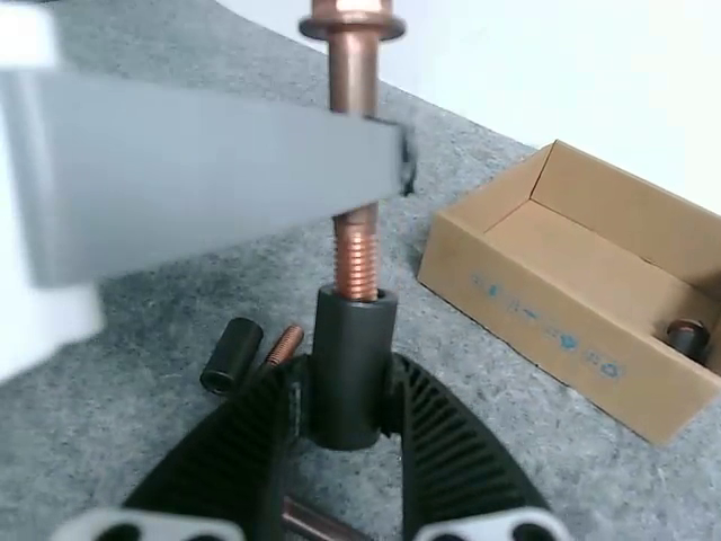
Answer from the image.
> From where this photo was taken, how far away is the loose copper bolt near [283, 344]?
It's about 24.6 centimeters away.
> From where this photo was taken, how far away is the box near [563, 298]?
It's about 24.0 centimeters away.
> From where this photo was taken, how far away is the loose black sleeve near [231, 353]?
It's about 22.9 centimeters away.
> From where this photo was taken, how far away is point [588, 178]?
It's about 35.5 centimeters away.
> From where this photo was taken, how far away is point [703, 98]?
It's about 37.4 centimeters away.
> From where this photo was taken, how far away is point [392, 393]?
It's about 11.7 centimeters away.
